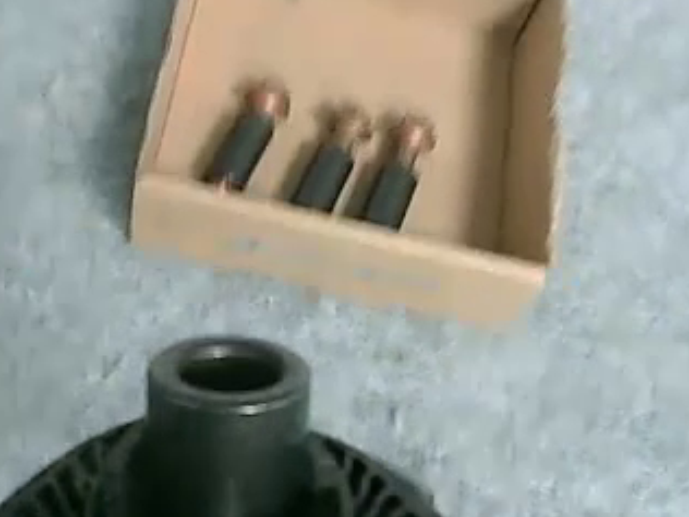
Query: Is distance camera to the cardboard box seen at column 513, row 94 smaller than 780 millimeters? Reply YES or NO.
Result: YES.
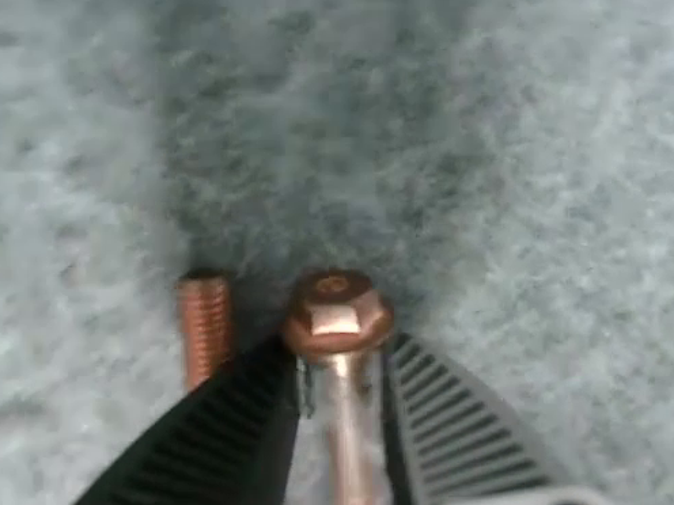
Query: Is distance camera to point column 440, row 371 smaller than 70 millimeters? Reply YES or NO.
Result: NO.
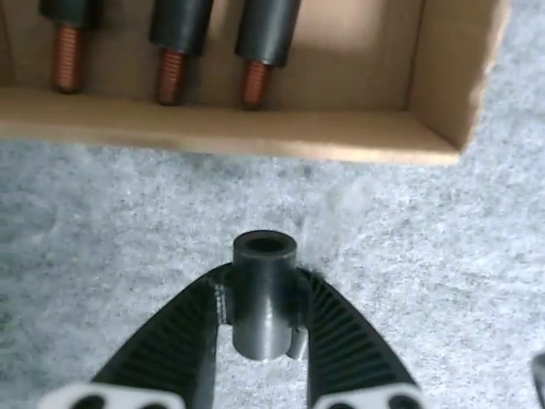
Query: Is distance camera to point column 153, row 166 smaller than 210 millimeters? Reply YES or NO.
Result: YES.
